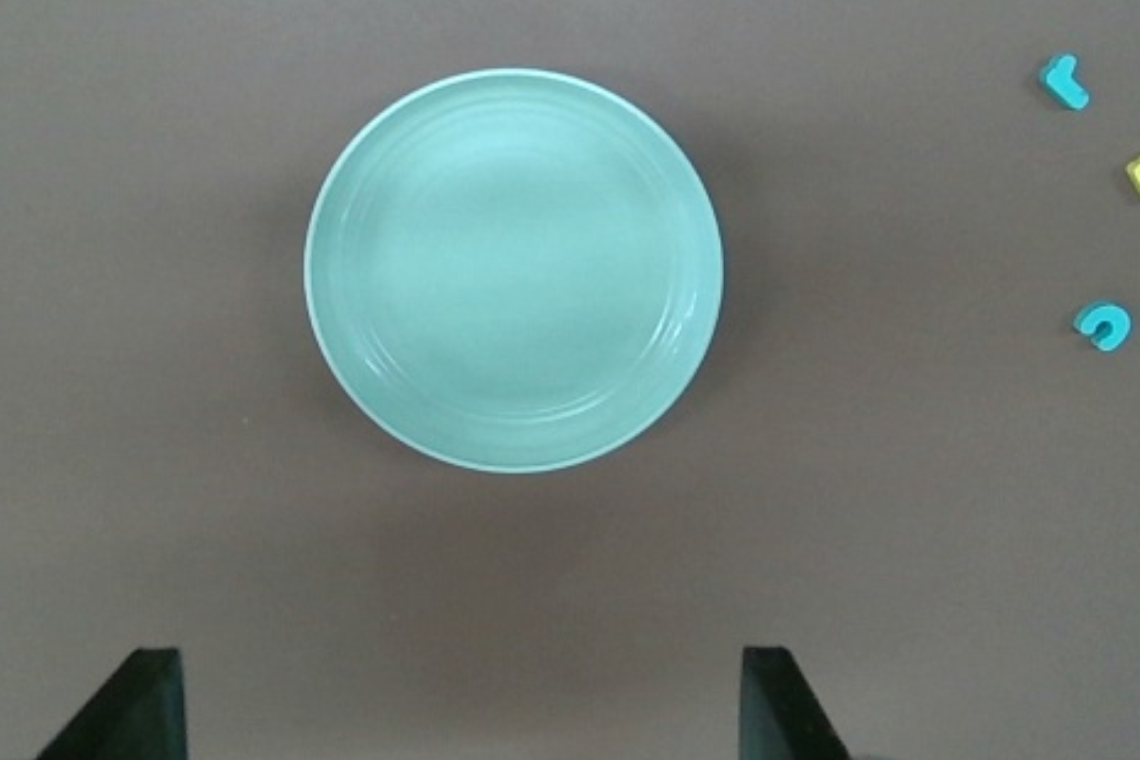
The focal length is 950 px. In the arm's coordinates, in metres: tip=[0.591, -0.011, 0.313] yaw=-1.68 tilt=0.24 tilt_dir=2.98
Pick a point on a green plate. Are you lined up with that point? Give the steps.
Green plate: pixel (513, 261)
Where the gripper would land: (510, 232)
Error right in the image ~ 0.002 m
Error up in the image ~ -0.015 m
Image right, in the arm's axes = (cos(yaw), sin(yaw)) = (cos(-1.68), sin(-1.68)) = (-0.109, -0.994)
Image up, in the arm's axes = (-sin(yaw), cos(yaw)) = (0.994, -0.109)
Move = error right * image right + error up * image up = 0.002 * (-0.109, -0.994) + (-0.015) * (0.994, -0.109) = (-0.015, 0.000) m
Goal = tip + move = (0.591, -0.011) + (-0.015, 0.000) = (0.576, -0.011) m
Length of the move = sqrt((-0.015)**2 + 0.000**2) = 0.015 m
Lined up (within 0.02 m)? 0.015 < 0.02, so yes
